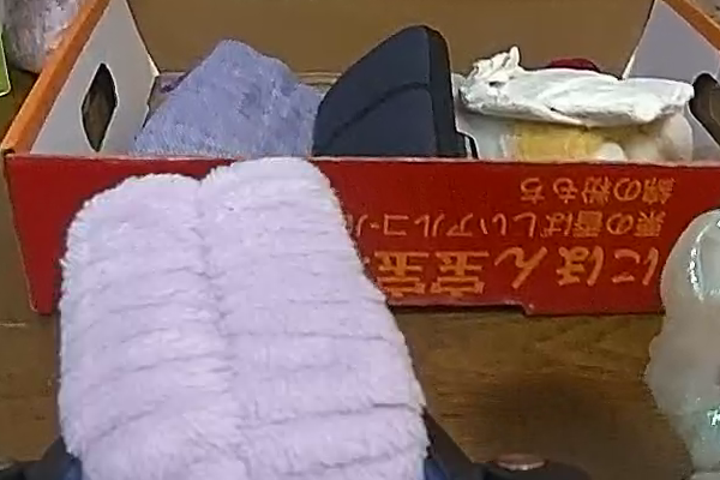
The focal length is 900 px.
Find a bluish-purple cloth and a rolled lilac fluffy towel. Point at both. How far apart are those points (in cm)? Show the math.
Bluish-purple cloth: pixel (233, 114), depth ≈ 40.5 cm
Rolled lilac fluffy towel: pixel (240, 401), depth ≈ 11.8 cm
Offset in the image plane ≈ 6.8 cm
Depth offset = 40.5 - 11.8 = 28.7 cm
Total distance = √(offset in the image plane² + depth offset²) = √(6.8² + 28.7²) = 29.5 cm
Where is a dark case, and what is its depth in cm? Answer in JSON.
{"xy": [389, 108], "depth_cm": 35.4}
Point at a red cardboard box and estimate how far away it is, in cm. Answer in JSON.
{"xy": [503, 245], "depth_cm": 31.0}
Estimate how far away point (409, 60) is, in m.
0.380
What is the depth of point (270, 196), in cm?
15.4
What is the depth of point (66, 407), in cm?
12.5
